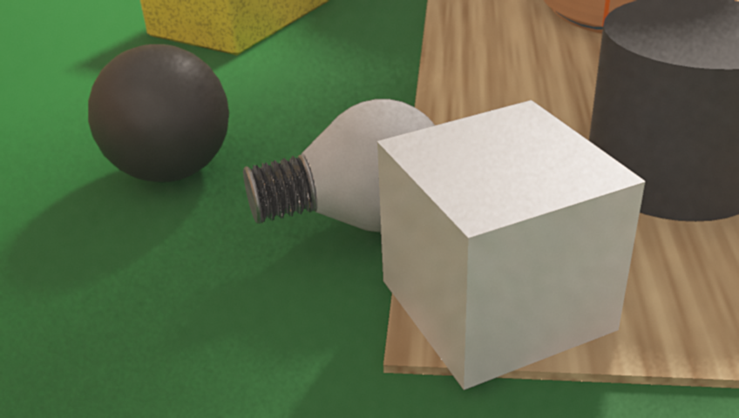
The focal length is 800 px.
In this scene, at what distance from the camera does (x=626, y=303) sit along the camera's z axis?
0.685 feet

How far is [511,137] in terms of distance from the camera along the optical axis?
19.4cm

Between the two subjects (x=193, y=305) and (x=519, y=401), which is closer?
(x=519, y=401)

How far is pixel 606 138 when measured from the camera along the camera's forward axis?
0.792 feet

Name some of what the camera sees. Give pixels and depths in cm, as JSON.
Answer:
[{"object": "ball", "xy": [158, 113], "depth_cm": 24.4}, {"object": "bulb", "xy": [335, 168], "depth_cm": 21.8}]

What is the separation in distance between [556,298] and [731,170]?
80 mm

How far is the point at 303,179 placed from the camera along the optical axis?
0.22 meters

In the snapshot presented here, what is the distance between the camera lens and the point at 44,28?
395mm

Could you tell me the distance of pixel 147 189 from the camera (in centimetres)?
27.0

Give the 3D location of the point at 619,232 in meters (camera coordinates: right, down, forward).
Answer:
(0.056, 0.005, 0.181)

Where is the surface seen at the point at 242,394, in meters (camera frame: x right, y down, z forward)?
(-0.030, 0.044, 0.192)

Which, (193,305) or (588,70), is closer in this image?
(193,305)

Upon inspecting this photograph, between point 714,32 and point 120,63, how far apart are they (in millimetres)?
176

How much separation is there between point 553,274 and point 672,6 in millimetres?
114

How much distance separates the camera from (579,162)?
0.602ft

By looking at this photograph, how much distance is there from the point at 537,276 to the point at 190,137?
0.405 feet

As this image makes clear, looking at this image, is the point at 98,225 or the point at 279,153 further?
the point at 279,153

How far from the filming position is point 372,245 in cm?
23.9
